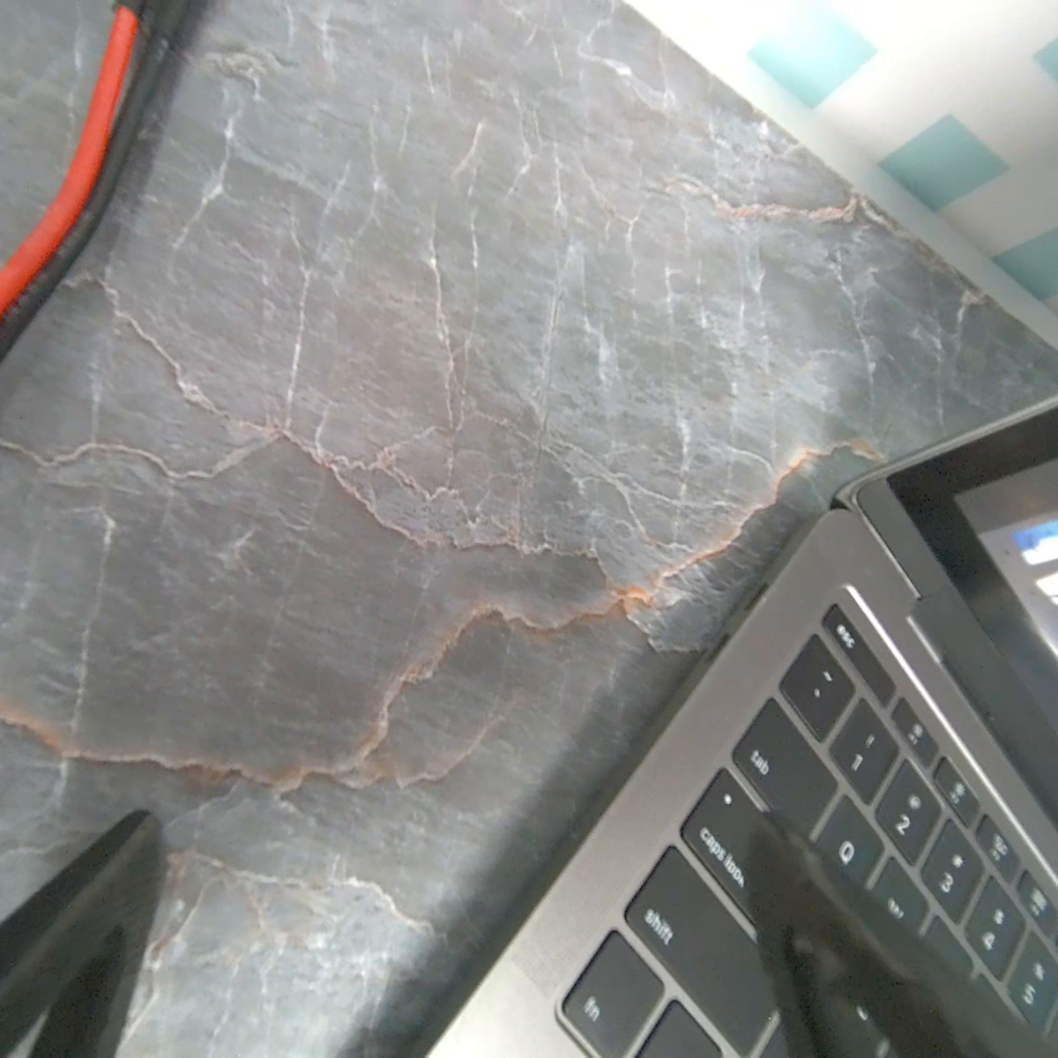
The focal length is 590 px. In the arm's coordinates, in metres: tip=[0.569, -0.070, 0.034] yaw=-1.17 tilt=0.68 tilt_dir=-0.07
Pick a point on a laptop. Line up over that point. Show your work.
Laptop: at (988, 689)
Where the gripper would land: (416, 812)
Error right in the image ≈ 0.147 m
Error up in the image ≈ 0.016 m
Image right, in the arm's axes = (cos(yaw), sin(yaw)) = (cos(-1.17), sin(-1.17)) = (0.390, -0.921)
Image up, in the arm's axes = (-sin(yaw), cos(yaw)) = (0.921, 0.390)
Move = error right × image right + error up × image up = 0.147 × (0.390, -0.921) + 0.016 × (0.921, 0.390) = (0.072, -0.129) m
New position = tip + move = (0.569, -0.070) + (0.072, -0.129) = (0.641, -0.199) m
Distance to move = √(0.072² + (-0.129)²) = 0.148 m
Lined up already (within 0.02 m)? 0.148 ≥ 0.02, so no
